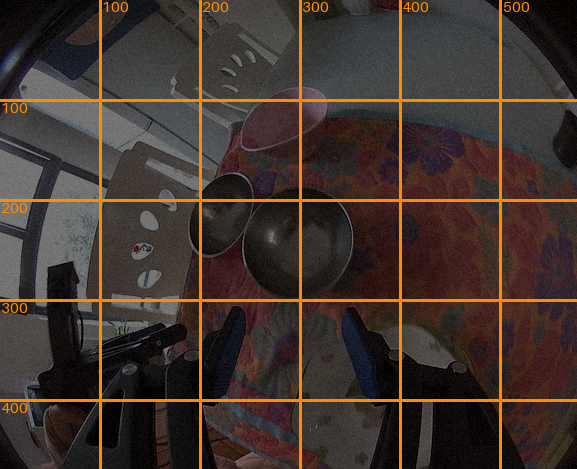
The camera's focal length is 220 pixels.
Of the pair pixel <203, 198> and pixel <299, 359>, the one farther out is pixel <203, 198>.
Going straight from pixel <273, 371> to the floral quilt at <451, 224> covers 26.6 cm.
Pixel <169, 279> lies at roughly 40.8 cm from the camera.
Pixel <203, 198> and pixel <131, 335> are 20.1 cm apart.
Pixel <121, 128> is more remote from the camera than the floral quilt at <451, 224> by 40.0 cm.
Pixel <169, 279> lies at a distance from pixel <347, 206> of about 36.5 cm.
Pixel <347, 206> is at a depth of 24.9 cm.
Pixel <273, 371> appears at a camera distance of 24.8 cm.
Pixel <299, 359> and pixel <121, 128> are 99.6 cm apart.
